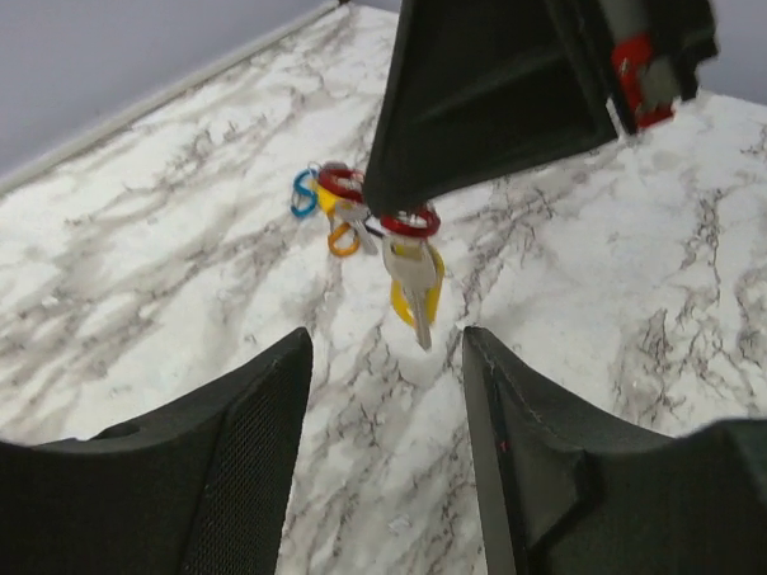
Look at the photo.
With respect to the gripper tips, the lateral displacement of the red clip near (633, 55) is 5.3 cm to the right.
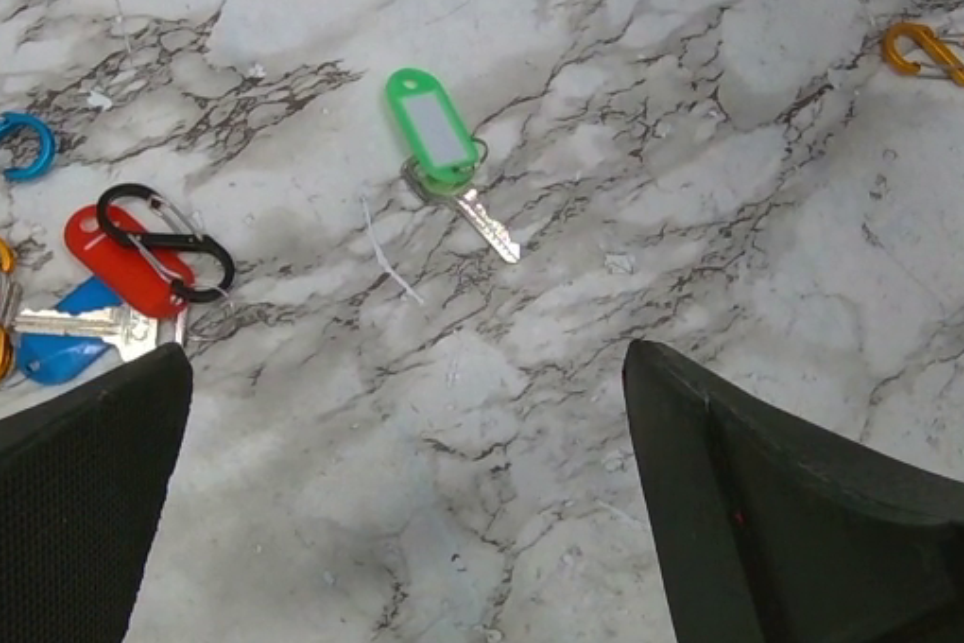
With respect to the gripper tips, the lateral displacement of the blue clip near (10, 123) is 13.7 cm to the left.
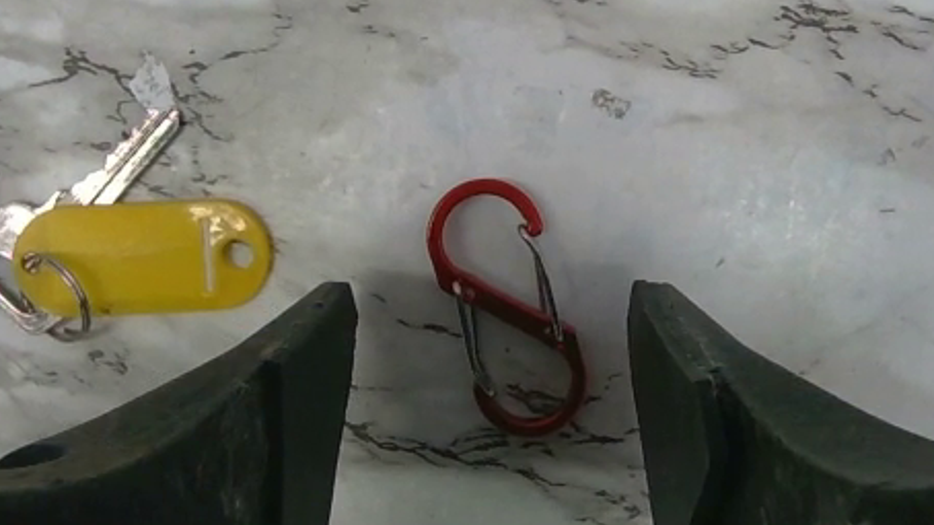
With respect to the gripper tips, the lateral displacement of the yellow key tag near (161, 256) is 6.5 cm to the left.
